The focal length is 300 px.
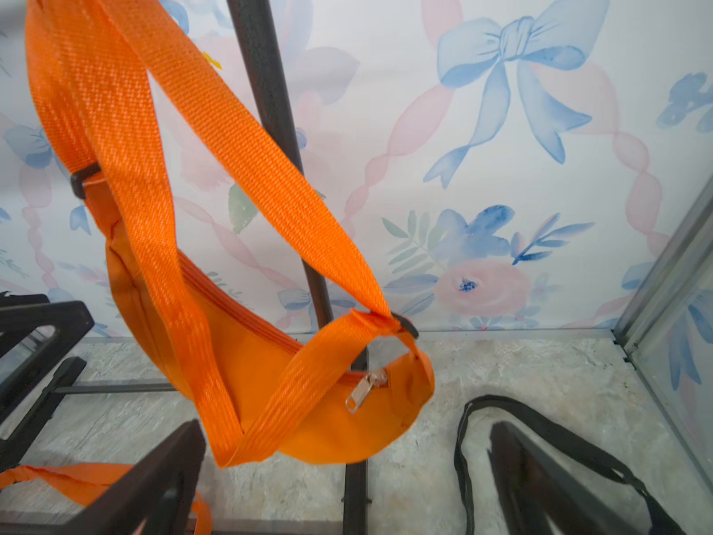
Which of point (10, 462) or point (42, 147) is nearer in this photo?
point (42, 147)

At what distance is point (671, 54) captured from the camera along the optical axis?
28.4cm

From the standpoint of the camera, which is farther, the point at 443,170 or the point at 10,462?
the point at 10,462

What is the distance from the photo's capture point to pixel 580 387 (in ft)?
1.428

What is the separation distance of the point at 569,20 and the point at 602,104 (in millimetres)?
88

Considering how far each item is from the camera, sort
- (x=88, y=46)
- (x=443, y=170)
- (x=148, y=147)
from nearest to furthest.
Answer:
1. (x=88, y=46)
2. (x=148, y=147)
3. (x=443, y=170)

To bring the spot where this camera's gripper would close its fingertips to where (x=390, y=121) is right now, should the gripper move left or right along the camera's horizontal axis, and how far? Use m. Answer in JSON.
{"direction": "right", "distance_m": 0.039}

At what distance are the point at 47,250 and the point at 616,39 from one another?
32.52 inches

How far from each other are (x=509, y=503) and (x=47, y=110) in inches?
9.15

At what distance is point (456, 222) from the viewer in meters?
0.415

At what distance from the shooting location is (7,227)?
1.570 ft

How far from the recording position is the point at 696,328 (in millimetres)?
405

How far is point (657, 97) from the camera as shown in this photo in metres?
0.306

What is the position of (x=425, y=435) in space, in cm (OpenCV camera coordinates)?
(9.5, 21.8, 41.9)

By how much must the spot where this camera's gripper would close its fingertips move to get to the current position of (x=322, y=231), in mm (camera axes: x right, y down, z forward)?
(-15, -67, 46)

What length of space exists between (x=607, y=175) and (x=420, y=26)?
269 mm

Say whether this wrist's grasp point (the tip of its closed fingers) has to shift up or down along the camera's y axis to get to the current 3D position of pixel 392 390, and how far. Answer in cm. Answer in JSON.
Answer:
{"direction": "down", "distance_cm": 2.2}

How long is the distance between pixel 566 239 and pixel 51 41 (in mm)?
504

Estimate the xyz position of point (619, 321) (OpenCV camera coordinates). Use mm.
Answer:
(428, 82, 496)

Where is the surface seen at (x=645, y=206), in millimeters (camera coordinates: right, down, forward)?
(356, -70, 376)

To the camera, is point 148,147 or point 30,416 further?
point 30,416

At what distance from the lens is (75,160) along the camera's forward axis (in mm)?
150

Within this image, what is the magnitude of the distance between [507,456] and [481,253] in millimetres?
392

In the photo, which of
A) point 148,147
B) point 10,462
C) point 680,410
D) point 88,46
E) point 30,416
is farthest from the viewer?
point 30,416

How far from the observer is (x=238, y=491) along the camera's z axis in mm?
401

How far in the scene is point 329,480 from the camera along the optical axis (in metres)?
0.396

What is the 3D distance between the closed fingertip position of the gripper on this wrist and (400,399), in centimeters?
10.0
